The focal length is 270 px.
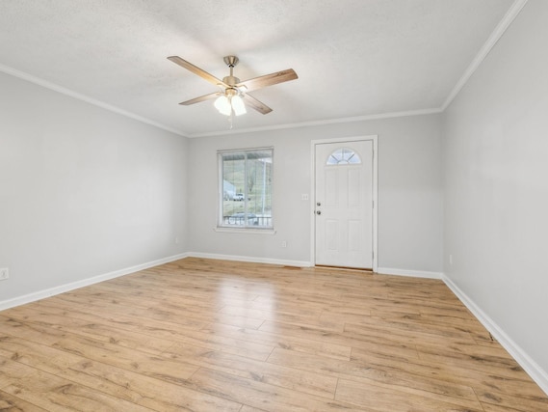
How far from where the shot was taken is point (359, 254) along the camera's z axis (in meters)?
4.42

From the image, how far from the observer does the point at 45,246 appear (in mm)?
3115

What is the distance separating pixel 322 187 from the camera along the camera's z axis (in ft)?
15.2

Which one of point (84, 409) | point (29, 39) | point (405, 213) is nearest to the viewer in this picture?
point (84, 409)

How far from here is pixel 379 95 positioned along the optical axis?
138 inches

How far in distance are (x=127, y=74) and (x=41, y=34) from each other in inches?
30.6

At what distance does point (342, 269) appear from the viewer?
4.48 m

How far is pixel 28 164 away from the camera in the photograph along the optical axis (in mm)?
2952

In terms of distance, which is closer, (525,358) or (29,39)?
(525,358)

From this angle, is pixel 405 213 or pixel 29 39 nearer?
pixel 29 39

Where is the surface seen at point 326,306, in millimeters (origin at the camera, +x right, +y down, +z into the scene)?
(567, 1096, 2928)

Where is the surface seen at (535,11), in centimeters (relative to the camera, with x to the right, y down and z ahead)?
(166, -123, 172)

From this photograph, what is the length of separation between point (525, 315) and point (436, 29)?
222 cm

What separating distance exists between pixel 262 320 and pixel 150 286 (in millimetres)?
1888

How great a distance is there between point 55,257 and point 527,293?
4.58 metres

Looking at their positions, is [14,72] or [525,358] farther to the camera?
[14,72]

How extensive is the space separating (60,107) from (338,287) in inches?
166

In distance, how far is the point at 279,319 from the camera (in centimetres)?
258

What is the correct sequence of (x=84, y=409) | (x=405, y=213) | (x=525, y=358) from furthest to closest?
(x=405, y=213) → (x=525, y=358) → (x=84, y=409)

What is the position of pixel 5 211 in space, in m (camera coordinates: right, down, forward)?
(-2.83, 0.06, 2.76)

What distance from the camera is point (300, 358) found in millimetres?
1928

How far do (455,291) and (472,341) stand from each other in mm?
1298

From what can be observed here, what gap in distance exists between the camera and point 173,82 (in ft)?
10.1
